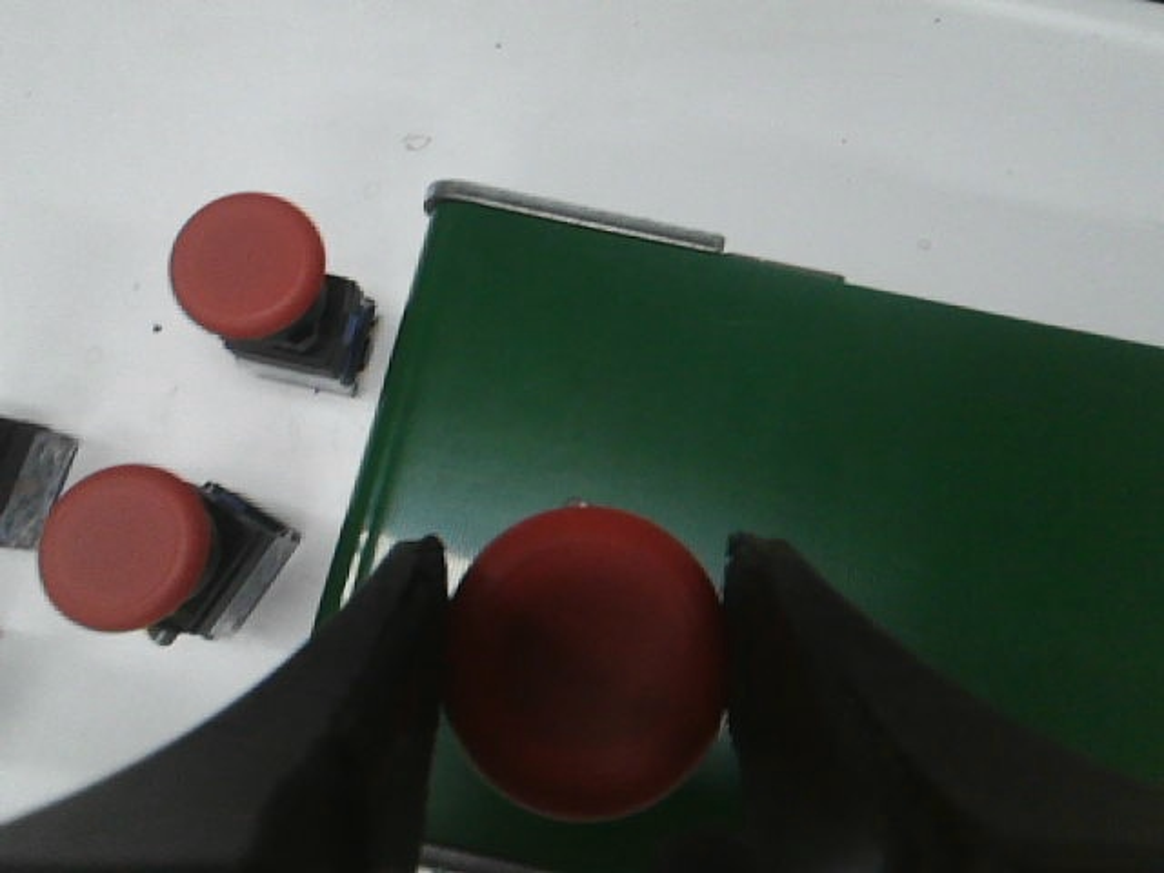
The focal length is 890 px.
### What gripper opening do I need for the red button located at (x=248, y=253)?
It measures about 1.5 in.

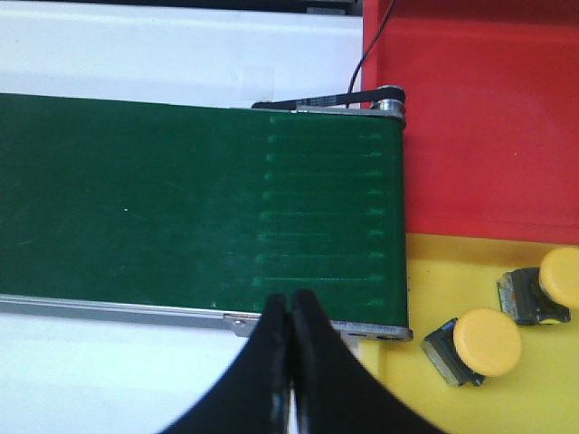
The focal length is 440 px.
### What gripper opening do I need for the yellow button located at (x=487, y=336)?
It measures about 1.4 in.

